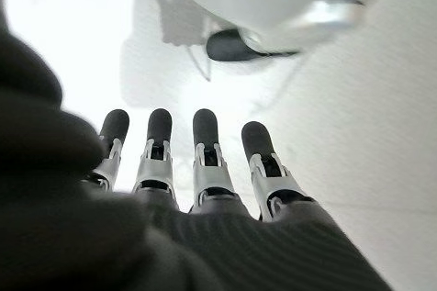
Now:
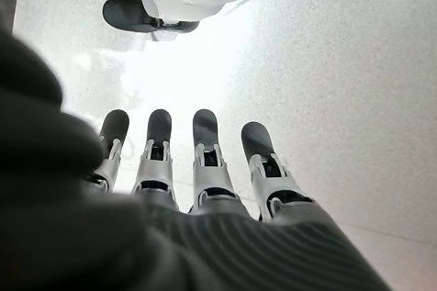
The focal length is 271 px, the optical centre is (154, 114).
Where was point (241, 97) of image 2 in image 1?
[199, 99]
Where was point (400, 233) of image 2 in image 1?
[436, 220]
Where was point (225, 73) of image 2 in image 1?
[176, 79]
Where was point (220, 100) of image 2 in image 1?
[178, 107]
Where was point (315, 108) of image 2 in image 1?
[282, 94]
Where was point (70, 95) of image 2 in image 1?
hidden
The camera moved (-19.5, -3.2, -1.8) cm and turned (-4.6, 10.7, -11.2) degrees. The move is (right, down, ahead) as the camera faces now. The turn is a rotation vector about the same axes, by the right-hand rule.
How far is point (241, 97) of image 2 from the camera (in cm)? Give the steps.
Match in image 1: (199, 99)
Lens distortion: small
Corrected for the turn = (199, 99) rotated by (4.6, -10.7, 11.2) degrees = (153, 82)
Shift in x = 153 - 241 = -88 px
Pixels from centre = 153 - 154 = -1 px
Depth = (focal length * move right - pixels from centre * move ahead) / shift = (271 * (-19.5) - (-1) * (-1.8)) / (-88) = (-5284.5 - 1.8) / (-88) = -5286.3 / (-88) = 60.1 cm
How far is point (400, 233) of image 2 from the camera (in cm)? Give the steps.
Match in image 1: (436, 220)
Lens distortion: too large to triangulate
Depth by eye ≈ 65.1 cm
